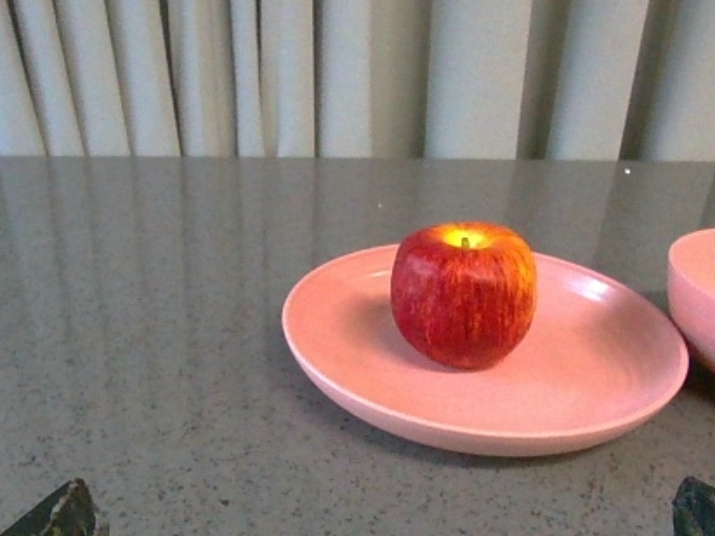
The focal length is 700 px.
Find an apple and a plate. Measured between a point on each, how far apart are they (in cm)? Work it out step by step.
Apple: pixel (460, 276), depth: about 31.0 cm
Plate: pixel (599, 363), depth: about 35.1 cm
Gap in the image plane: about 8.9 cm
Depth gap = 35.1 - 31.0 = 4.1 cm
Total distance = sqrt(gap in the image plane^2 + depth gap^2) = sqrt(8.9^2 + 4.1^2) = 9.8 cm
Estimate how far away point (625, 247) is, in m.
0.515
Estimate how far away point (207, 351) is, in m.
0.369
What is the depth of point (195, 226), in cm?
53.9
